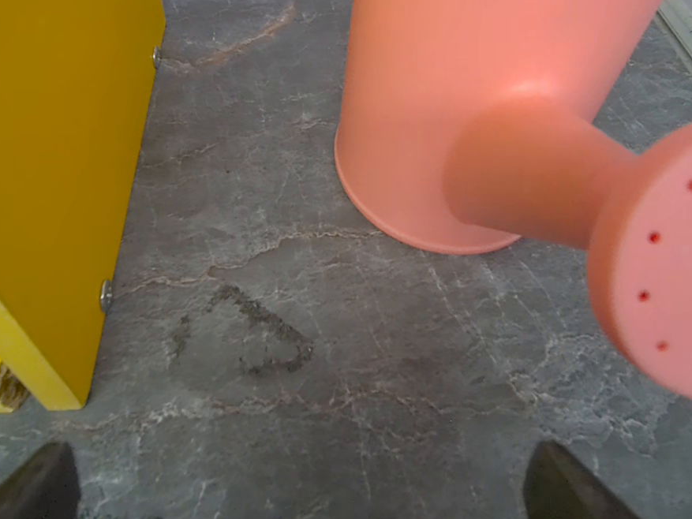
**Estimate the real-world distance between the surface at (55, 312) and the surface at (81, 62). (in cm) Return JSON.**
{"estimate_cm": 7.3}

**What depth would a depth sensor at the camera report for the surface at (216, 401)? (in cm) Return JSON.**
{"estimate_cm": 18.0}

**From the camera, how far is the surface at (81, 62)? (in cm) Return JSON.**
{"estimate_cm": 15.6}

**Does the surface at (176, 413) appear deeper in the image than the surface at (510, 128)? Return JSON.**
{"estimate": true}

